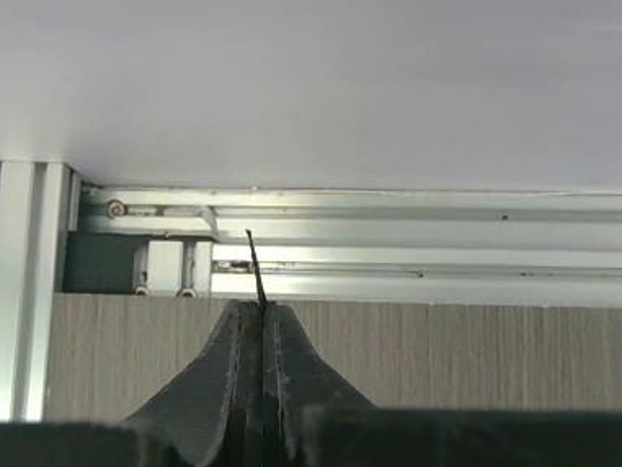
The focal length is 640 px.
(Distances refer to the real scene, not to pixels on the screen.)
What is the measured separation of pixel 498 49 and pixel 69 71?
166 mm

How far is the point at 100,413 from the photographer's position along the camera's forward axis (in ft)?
1.180

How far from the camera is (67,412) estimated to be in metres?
0.361

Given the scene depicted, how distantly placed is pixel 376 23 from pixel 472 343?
0.679 feet

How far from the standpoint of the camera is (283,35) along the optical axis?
0.731 ft

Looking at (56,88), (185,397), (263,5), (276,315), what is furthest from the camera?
(56,88)

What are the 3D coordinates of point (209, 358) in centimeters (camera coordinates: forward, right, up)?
(10.9, -1.7, -2.1)

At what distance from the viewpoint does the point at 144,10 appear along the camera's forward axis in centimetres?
20.9

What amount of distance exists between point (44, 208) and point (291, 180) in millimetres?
152

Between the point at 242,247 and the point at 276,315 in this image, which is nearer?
the point at 276,315

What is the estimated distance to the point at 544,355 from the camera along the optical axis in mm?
357

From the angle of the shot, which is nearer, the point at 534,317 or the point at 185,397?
the point at 185,397

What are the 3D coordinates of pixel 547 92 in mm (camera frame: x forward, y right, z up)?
(261, 94, 56)

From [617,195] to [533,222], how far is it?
5.2 centimetres

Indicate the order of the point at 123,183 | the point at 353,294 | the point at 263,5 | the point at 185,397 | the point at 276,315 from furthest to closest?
the point at 123,183 > the point at 353,294 > the point at 263,5 > the point at 276,315 > the point at 185,397

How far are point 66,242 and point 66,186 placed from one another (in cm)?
3.4

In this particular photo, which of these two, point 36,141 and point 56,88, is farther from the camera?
point 36,141

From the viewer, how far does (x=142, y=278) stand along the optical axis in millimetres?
390

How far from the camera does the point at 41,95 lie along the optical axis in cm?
28.1

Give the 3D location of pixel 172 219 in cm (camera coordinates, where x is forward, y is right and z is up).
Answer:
(42.0, -9.2, 0.9)

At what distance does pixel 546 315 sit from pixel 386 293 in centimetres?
9.0

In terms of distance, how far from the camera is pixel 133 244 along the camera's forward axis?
39.6cm

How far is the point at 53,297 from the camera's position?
1.222 feet
